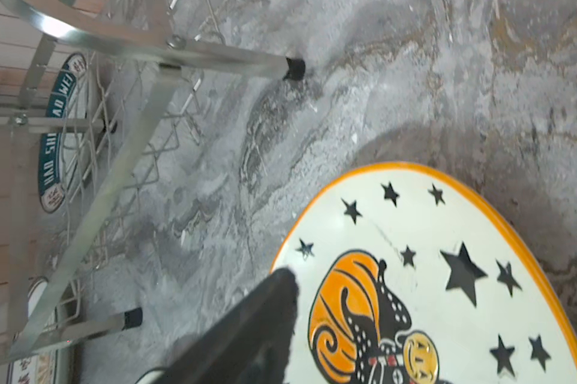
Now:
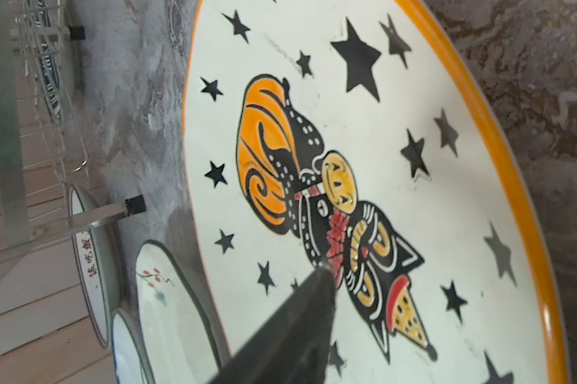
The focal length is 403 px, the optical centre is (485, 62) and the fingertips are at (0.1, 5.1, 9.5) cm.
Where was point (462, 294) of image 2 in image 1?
out of view
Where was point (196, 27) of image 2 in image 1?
[313, 202]
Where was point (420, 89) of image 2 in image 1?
[520, 313]
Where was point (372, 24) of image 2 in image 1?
[488, 258]
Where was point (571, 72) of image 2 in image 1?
out of view
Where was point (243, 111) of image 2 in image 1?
[329, 273]
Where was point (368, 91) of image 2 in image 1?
[467, 296]
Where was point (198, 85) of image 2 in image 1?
[294, 245]
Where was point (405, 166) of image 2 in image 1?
[492, 362]
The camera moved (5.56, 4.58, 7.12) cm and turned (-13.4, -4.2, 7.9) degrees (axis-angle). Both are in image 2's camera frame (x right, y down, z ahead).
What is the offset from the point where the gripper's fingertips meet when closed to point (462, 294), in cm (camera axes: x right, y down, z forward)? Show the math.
In image 1: out of view, so can't triangulate
Depth by eye: about 11.0 cm
Right of the camera: about -0.6 cm
Down from the camera: about 5.9 cm
Offset = (right, down, depth) - fingertips = (-0.6, 5.9, 11.0) - (0.1, 5.1, 9.5) = (-0.7, 0.8, 1.5) cm
If I closed now, would that point be between the fingertips? maybe
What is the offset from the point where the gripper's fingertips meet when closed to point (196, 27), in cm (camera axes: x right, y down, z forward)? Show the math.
In image 1: (313, 202)
Lens distortion: small
With the camera's turn undone = (313, 202) rotated by (13.4, 4.2, -7.9) degrees = (368, 119)
Shift in x = 368 - 196 = 172 px
Pixels from centre = 368 - 485 = -117 px
Depth = (focal length * move right - pixels from centre * move ahead) / shift = (403 * 5.56 - (-117) * 7.12) / 172 = (2240.68 - (-833.04)) / 172 = 3073.72 / 172 = 17.9 cm
Right of the camera = (x - centre x) * depth / focal length = (196 - 485) * 17.9 / 403 = -12.8 cm
Down from the camera = (y - centre y) * depth / focal length = (27 - 62) * 17.9 / 403 = -1.6 cm
Offset = (right, down, depth) - fingertips = (-12.8, -1.6, 17.9) - (0.1, 5.1, 9.5) = (-12.9, -6.7, 8.4) cm
If I closed now, would that point be between the fingertips? no
